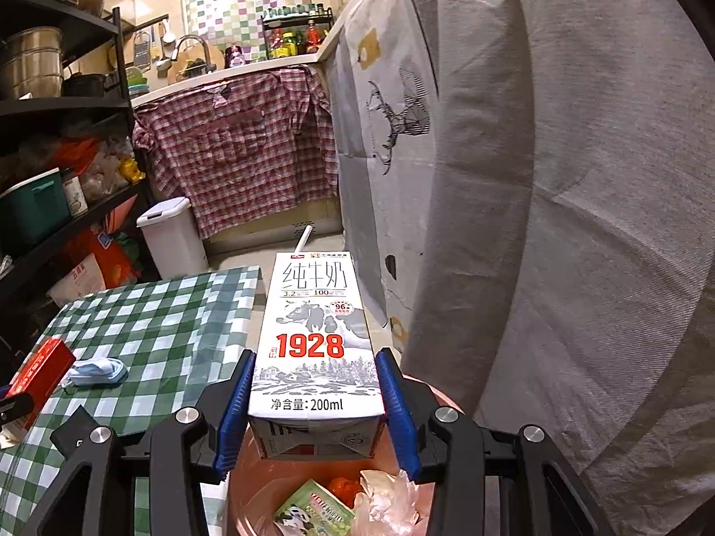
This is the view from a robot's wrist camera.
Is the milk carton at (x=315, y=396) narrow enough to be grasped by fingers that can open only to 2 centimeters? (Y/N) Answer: N
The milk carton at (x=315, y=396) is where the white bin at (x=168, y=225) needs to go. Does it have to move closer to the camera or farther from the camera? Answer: closer
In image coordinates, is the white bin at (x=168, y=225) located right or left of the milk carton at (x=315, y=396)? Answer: left
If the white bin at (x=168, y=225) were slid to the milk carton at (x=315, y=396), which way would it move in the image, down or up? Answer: down
